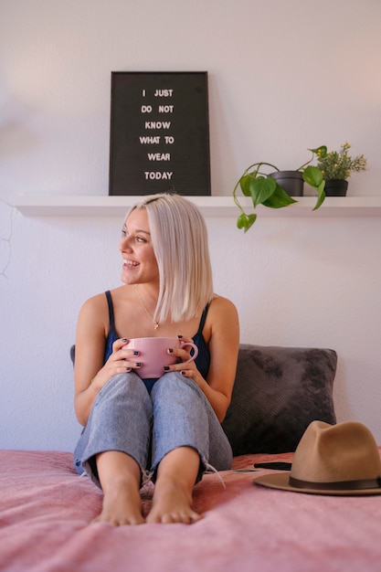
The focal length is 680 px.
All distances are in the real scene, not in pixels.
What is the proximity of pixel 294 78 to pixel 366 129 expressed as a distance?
0.34 meters

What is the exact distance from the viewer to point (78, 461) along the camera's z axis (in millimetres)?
1645

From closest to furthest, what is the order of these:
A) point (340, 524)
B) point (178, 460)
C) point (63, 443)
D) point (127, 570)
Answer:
point (127, 570) < point (340, 524) < point (178, 460) < point (63, 443)

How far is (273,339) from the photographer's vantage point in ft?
8.30

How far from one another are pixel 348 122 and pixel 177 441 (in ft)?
5.54

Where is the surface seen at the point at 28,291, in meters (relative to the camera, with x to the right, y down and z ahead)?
(-0.60, 0.02, 2.51)

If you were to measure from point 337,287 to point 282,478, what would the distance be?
120 cm

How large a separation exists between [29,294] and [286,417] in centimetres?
105

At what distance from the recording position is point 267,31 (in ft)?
8.59

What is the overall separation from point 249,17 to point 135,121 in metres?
0.61

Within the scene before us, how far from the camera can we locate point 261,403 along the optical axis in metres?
2.14

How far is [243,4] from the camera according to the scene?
2.62 meters

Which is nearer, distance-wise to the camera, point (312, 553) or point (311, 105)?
point (312, 553)

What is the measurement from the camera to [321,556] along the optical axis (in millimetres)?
907

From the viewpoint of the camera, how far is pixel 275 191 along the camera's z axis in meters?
2.38

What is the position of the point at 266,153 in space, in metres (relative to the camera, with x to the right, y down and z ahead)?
(0.29, -0.50, 2.57)

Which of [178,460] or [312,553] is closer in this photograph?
[312,553]

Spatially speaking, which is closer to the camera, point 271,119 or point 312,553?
point 312,553

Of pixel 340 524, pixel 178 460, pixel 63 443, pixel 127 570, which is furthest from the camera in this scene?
pixel 63 443

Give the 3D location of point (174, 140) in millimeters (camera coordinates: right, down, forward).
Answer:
(-62, -546, 2535)

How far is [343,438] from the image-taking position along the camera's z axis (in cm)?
135

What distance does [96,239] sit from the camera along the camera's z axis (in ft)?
8.29

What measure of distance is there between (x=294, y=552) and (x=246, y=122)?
1.94 m
